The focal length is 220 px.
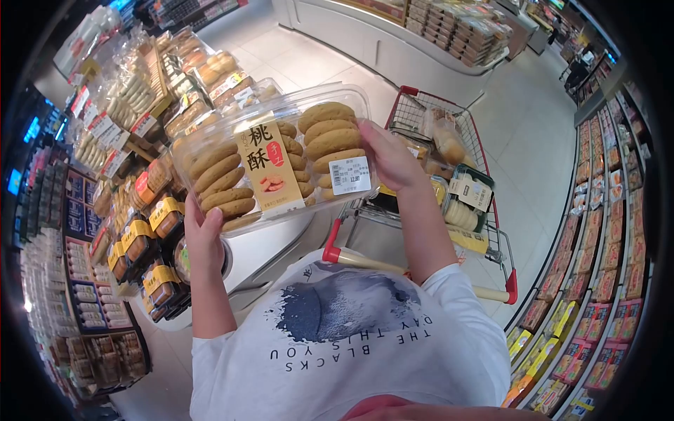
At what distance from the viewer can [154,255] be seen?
0.531 meters

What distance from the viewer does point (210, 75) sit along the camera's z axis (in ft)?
2.551

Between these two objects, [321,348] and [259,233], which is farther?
[259,233]

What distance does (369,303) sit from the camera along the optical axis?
0.241 m

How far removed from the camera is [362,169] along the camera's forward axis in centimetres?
24.5

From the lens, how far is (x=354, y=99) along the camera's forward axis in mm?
228

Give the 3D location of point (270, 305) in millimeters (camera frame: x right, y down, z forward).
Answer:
(-79, 129, 255)

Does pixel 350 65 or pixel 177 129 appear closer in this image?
pixel 177 129

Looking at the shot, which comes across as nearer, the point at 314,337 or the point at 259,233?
the point at 314,337

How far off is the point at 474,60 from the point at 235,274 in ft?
5.717

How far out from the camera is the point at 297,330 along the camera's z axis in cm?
21.9

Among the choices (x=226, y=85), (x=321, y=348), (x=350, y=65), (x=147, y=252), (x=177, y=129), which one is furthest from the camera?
(x=350, y=65)

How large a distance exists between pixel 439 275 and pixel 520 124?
225.8 centimetres

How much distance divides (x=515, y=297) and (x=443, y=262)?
29.6 centimetres

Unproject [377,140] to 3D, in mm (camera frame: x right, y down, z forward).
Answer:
(54, -77, 234)

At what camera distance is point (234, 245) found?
73.7cm

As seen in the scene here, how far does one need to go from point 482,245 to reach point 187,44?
211.9cm

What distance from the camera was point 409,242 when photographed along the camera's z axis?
32.2 cm

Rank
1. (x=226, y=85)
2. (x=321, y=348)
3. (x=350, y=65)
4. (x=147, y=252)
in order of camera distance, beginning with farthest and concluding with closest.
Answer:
(x=350, y=65) → (x=226, y=85) → (x=147, y=252) → (x=321, y=348)

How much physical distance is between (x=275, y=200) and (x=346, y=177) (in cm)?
8.6

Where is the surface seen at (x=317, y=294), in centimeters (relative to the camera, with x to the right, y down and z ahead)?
(-1.6, 11.6, 27.2)

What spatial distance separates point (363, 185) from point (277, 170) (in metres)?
0.100

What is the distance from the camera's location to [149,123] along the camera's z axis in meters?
0.550
